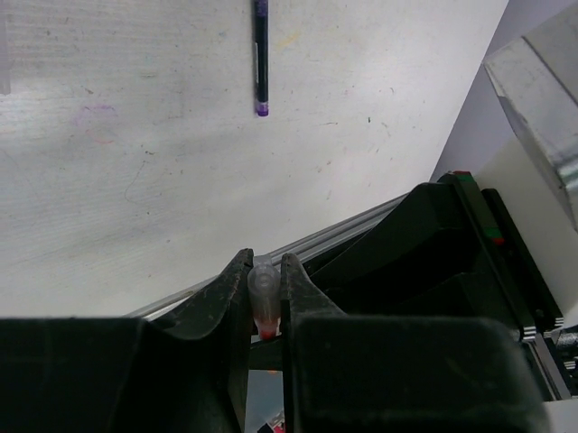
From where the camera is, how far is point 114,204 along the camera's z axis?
0.254 metres

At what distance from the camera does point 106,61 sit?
0.203 metres

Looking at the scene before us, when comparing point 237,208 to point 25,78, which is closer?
point 25,78

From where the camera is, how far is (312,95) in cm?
33.3

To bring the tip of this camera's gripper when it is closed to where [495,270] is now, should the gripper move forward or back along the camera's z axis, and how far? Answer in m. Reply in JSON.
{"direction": "back", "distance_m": 0.043}

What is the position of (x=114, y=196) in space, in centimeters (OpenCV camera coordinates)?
(-11.9, -1.7, 25.1)

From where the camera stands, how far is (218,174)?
30.7 centimetres

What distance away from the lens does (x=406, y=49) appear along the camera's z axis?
399mm

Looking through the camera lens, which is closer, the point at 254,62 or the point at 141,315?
the point at 254,62

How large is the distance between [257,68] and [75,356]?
0.891ft

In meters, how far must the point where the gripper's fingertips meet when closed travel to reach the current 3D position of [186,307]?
0.064

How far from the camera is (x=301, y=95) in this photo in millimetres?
324

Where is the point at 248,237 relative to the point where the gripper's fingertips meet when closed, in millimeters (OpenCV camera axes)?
(-31, 2, 235)

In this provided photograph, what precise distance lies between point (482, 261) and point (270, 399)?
71.8 centimetres

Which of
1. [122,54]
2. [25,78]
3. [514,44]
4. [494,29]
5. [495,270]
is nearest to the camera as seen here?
[514,44]

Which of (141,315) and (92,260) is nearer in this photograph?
(92,260)

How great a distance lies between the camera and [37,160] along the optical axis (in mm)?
206

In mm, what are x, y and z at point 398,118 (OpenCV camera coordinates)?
(155, -135, 469)

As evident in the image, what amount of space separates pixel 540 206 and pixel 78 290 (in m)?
0.294

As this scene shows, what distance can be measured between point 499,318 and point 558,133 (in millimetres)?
53

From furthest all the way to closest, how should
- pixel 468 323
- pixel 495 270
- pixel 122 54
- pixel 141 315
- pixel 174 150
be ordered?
pixel 141 315 > pixel 174 150 > pixel 122 54 > pixel 495 270 > pixel 468 323

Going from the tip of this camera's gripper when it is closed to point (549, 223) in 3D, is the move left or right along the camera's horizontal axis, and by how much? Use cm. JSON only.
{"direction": "right", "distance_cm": 8.6}

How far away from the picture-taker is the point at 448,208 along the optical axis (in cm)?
11.9

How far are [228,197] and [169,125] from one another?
0.318 feet

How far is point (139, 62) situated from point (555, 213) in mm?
223

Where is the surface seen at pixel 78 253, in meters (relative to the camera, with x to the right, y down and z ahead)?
(-0.148, 0.024, 0.255)

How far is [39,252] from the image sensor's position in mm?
235
